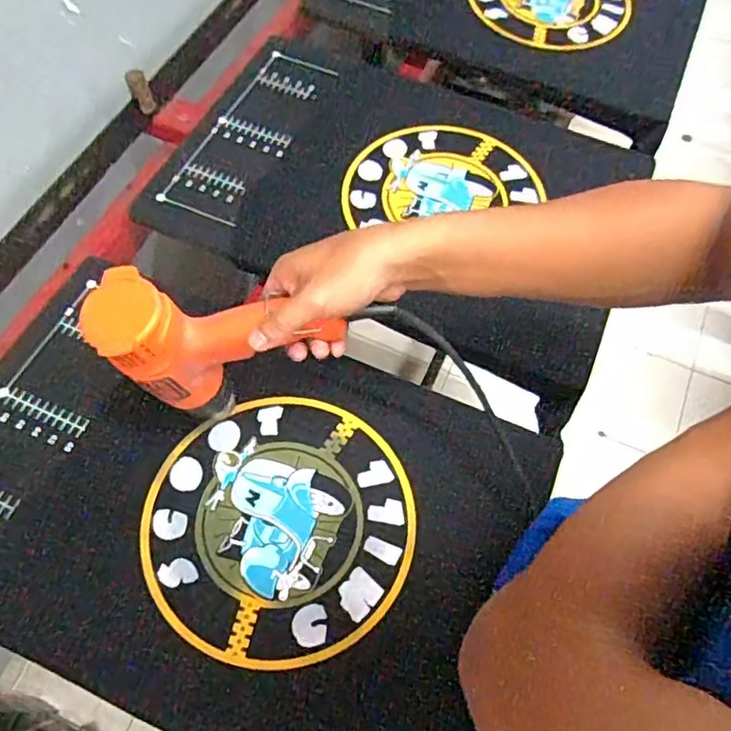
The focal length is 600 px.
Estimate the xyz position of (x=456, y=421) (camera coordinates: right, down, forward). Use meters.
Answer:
(0.098, 0.063, 0.661)

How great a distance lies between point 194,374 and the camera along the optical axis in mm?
488

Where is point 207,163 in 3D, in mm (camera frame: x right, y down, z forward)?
(-215, -271, 830)

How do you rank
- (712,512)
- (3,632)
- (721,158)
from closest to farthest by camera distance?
(712,512), (3,632), (721,158)

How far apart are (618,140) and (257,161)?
0.562 metres

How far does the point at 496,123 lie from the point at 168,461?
0.806 meters

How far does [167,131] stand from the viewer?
0.919 metres

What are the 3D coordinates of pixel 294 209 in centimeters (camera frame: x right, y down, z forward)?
(-9.6, -20.6, 81.7)

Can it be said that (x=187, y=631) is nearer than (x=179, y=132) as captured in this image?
Yes

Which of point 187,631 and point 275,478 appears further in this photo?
point 275,478

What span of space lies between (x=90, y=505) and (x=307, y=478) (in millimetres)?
216

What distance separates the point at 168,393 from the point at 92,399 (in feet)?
0.611

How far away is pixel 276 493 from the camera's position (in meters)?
0.603

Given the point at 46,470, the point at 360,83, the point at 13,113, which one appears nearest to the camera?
the point at 46,470

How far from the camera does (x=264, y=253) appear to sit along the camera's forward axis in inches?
31.46

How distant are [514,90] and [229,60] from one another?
1.586 feet

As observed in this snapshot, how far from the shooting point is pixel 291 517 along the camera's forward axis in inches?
23.39

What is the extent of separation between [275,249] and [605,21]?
71.1 cm

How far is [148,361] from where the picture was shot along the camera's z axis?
1.448 feet

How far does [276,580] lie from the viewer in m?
0.562

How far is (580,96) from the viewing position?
1.010 metres

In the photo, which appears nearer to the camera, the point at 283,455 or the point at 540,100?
the point at 283,455

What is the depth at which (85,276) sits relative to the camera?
2.406 ft
